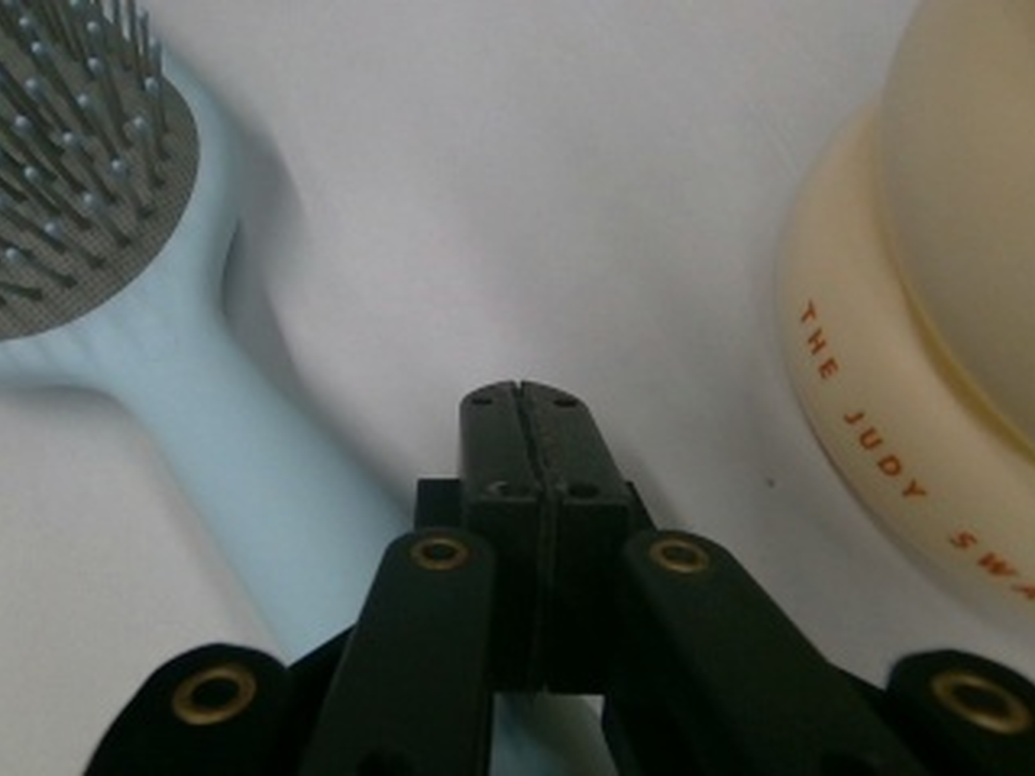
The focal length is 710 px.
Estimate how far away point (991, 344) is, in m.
0.075
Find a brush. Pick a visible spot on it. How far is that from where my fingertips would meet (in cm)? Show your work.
Where the fingertips would meet: at (501, 428), depth ≈ 11.2 cm
Brush: at (1, 169), depth ≈ 11.5 cm
Ahead = object depth - fingertip depth = 11.5 - 11.2 = 0.3 cm
Right of the fingertips ≈ -8.2 cm
Down from the fingertips ≈ -4.3 cm
Straight-line distance = sqrt(ahead^2 + right^2 + down^2) = sqrt(0.3^2 + (-8.2)^2 + (-4.3)^2) = 9.3 cm
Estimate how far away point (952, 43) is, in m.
0.079
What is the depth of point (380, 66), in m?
0.159
